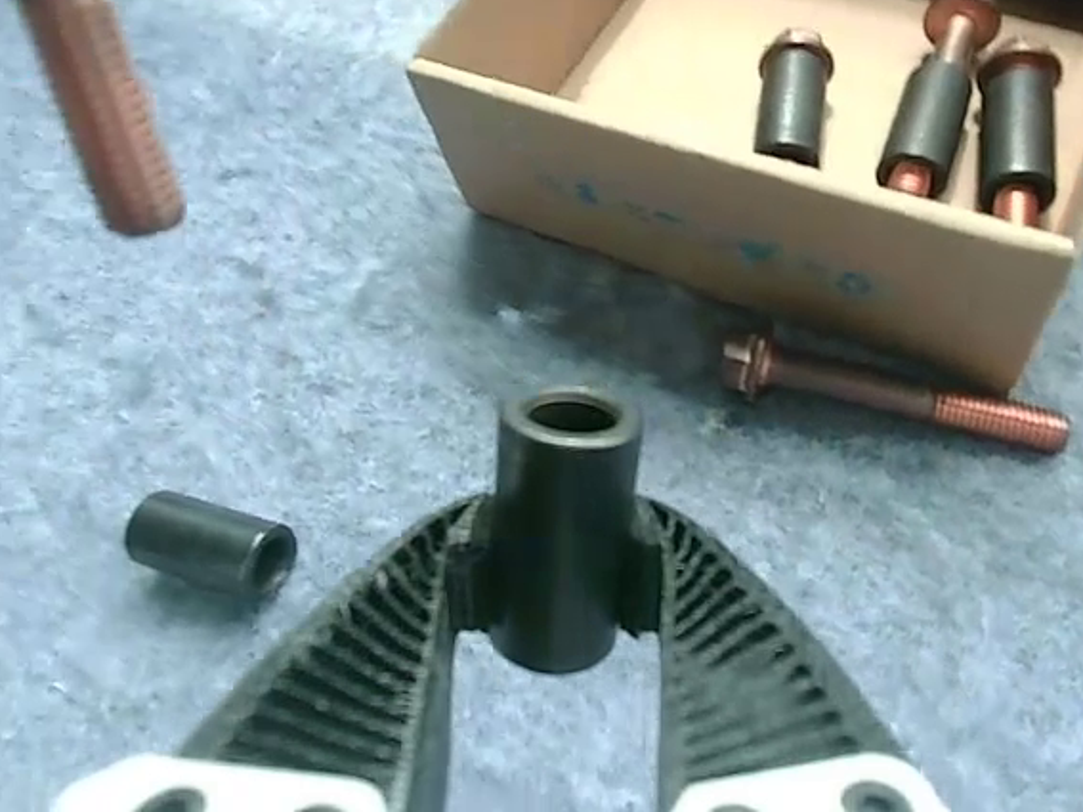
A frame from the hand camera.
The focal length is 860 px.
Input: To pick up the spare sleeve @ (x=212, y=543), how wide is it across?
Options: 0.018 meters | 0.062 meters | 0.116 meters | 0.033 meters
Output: 0.018 meters
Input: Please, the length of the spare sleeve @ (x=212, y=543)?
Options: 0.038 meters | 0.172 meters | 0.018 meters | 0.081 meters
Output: 0.038 meters
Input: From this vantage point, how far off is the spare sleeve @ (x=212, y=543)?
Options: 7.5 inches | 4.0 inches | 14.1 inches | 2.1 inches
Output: 7.5 inches
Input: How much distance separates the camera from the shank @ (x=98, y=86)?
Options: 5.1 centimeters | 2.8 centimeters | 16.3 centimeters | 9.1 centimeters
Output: 9.1 centimeters
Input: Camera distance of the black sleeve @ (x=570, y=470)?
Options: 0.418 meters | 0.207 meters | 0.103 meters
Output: 0.103 meters
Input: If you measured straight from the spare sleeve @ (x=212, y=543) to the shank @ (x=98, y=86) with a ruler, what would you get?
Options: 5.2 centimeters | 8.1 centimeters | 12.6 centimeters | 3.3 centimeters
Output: 12.6 centimeters
